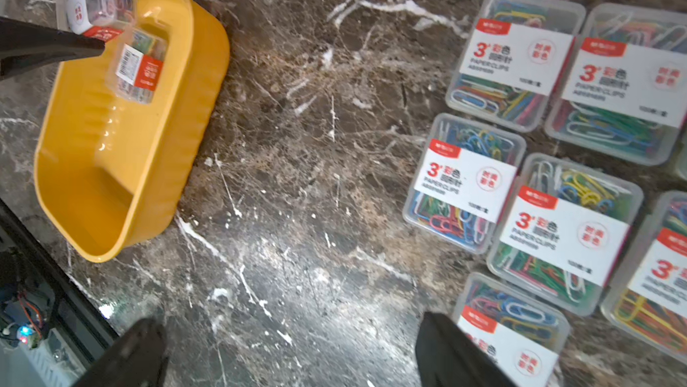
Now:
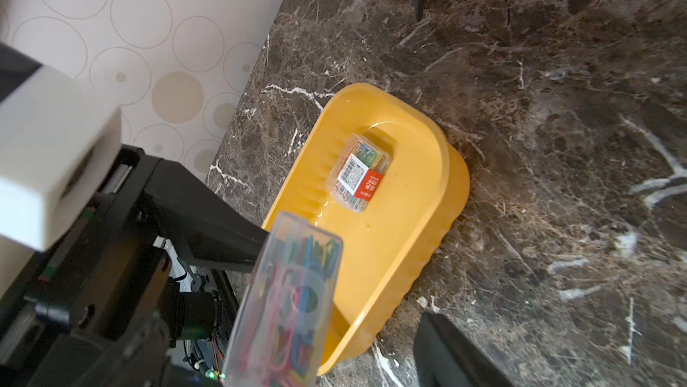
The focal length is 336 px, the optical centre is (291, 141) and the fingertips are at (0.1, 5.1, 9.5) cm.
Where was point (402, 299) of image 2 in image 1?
[190, 164]
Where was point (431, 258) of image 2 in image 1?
[209, 121]
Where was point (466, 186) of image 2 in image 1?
[226, 48]
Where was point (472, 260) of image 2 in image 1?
[239, 111]
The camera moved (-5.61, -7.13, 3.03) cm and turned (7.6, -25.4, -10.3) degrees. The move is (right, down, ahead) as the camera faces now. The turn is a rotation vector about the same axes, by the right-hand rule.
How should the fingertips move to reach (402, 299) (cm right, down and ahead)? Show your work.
Match in image 1: (190, 164)
Lens distortion: small, but non-square pixels can throw off triangulation
Estimated depth ≈ 30.2 cm
Right of the camera ≈ 10.0 cm
Down from the camera ≈ 13.2 cm
From the fingertips = (right, down, depth) - fingertips = (10.0, 13.2, 30.2) - (0.1, 5.1, 9.5) = (9.9, 8.1, 20.7) cm
Between the fingers? no
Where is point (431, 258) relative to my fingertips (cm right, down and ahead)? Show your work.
Match in image 1: (209, 121)
Lens distortion: small, but non-square pixels can throw off triangulation
Estimated depth ≈ 30.3 cm
Right of the camera ≈ 12.7 cm
Down from the camera ≈ 9.8 cm
From the fingertips = (right, down, depth) - fingertips = (12.7, 9.8, 30.3) - (0.1, 5.1, 9.5) = (12.6, 4.7, 20.8) cm
Between the fingers? no
